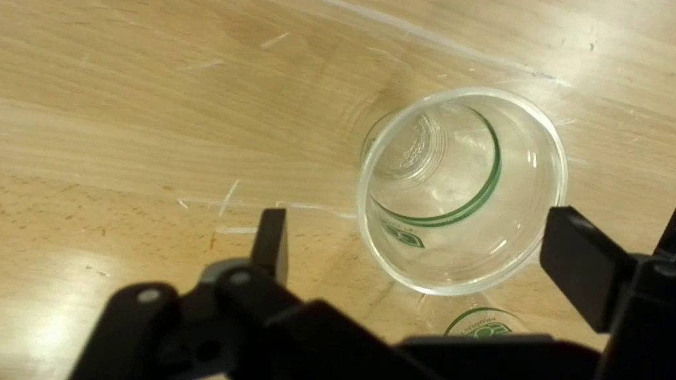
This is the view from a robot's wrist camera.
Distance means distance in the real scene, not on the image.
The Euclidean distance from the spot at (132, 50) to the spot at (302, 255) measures 16.3 cm.
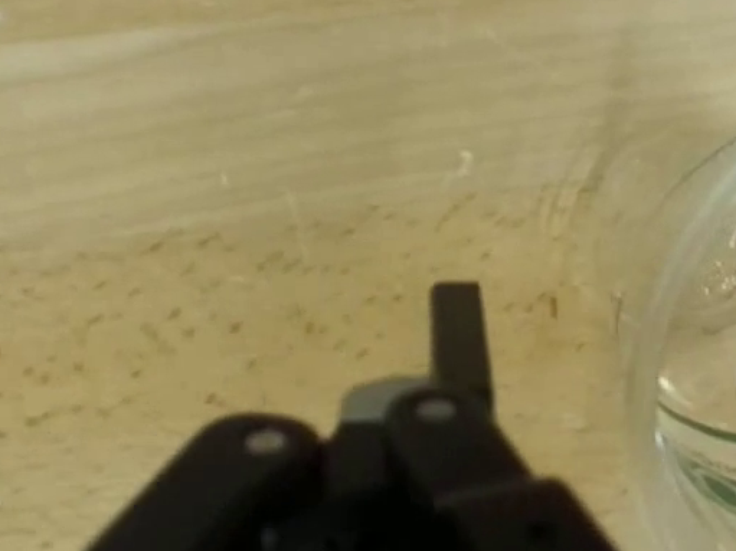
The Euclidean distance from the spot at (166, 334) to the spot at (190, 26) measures 6.8 cm.
